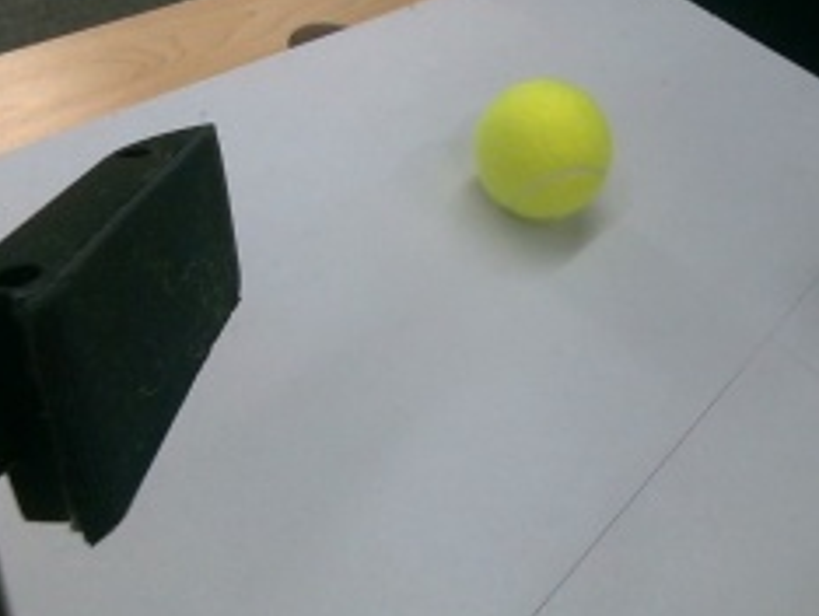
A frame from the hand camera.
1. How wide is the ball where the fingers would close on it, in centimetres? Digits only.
6.3
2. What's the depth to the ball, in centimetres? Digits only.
33.9
